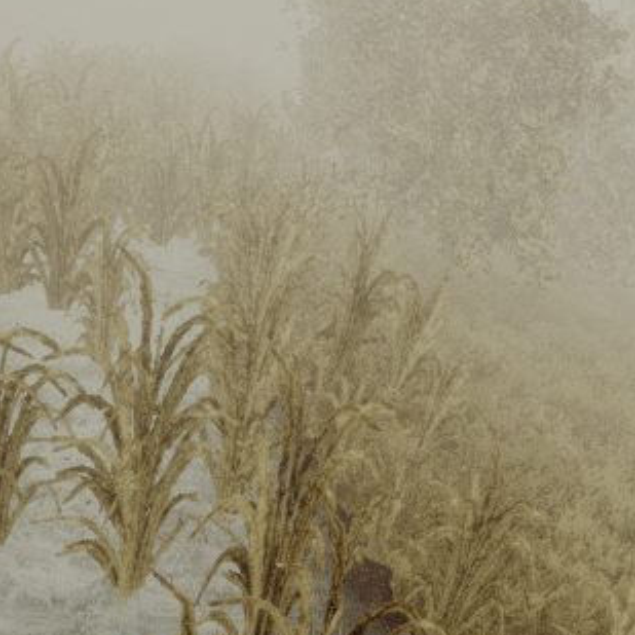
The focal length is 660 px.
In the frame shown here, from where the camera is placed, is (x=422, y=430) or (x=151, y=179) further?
(x=151, y=179)

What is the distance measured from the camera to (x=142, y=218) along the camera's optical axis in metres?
10.1

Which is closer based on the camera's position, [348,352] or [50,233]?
[348,352]

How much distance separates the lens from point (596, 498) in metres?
5.34

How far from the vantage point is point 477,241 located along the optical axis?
11391mm

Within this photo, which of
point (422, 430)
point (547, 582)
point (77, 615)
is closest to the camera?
point (77, 615)

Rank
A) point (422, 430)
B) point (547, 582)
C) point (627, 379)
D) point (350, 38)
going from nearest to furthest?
point (547, 582)
point (422, 430)
point (627, 379)
point (350, 38)

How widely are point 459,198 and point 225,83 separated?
661 inches

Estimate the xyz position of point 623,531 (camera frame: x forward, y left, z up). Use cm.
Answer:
(543, -276, -193)

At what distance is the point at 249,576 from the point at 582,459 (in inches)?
184

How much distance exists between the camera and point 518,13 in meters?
9.48

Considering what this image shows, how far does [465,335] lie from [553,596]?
5.65 meters

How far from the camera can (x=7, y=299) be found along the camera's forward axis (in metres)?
7.44

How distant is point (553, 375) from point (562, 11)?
5180 mm

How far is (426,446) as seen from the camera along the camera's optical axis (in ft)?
19.4

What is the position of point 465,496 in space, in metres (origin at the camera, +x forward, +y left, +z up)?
(5.73, -1.36, -1.64)

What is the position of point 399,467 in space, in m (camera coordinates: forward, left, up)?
(4.93, -0.65, -1.16)

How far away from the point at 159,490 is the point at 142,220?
720 cm

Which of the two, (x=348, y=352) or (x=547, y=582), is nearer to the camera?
(x=547, y=582)

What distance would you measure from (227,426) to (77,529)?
3.85 feet

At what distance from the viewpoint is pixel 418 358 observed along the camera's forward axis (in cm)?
563

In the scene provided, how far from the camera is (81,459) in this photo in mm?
5235

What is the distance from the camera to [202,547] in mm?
4529
